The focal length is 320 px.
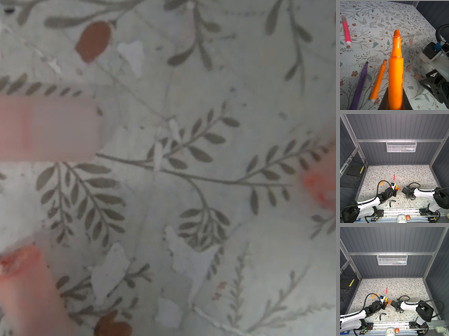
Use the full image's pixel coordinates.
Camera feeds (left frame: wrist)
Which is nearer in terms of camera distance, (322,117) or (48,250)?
(48,250)

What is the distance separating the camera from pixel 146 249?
94 mm

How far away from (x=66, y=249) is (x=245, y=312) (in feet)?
0.204

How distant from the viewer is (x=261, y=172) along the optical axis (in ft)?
0.343

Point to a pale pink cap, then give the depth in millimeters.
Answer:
[35, 319], 78 millimeters

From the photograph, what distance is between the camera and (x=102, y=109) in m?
0.085

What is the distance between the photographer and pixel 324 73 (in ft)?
0.353

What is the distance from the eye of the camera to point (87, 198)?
3.41 inches

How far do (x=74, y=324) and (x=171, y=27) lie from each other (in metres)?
0.085

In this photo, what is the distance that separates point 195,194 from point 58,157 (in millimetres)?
42

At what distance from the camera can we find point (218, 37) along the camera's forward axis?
0.095 metres

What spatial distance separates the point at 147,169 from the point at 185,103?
2.1 cm

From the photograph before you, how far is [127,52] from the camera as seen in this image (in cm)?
8.6

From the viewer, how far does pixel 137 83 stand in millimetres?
88

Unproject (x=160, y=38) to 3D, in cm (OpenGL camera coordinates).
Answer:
(-0.3, 3.3, -8.9)

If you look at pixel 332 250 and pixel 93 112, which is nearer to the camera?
pixel 93 112

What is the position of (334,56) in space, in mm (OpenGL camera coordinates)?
(46, 30, -108)

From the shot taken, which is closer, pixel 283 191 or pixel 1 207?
pixel 1 207
